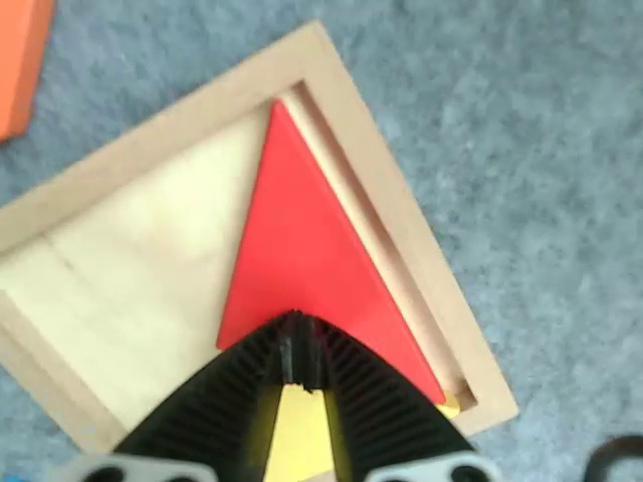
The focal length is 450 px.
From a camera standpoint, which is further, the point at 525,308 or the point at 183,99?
the point at 525,308

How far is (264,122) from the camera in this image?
10.5 cm

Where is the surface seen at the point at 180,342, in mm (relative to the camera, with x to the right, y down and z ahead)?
(-42, 28, 127)

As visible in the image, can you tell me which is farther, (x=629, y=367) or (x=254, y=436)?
(x=629, y=367)

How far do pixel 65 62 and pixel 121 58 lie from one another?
0.042ft

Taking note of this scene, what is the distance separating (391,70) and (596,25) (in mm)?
45

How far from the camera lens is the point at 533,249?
0.118 metres

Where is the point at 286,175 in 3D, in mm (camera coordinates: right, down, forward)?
(-11, -16, 108)

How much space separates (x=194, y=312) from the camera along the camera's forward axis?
0.123m

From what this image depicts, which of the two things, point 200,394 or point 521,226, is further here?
point 521,226

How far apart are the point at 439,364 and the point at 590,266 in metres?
0.048

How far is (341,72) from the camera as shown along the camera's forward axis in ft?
0.320

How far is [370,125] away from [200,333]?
73 mm

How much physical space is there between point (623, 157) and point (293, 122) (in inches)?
3.12

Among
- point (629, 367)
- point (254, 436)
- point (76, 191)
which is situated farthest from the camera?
point (629, 367)

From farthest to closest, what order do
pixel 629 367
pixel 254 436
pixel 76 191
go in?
pixel 629 367 > pixel 76 191 > pixel 254 436

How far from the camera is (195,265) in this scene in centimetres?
11.8

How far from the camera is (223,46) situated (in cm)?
10.5

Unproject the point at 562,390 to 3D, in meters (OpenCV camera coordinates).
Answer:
(0.068, 0.044, 0.135)

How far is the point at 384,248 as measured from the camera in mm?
116

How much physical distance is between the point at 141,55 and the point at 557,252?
113 millimetres

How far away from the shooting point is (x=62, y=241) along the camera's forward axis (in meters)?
0.116

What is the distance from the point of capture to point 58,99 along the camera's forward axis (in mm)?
108
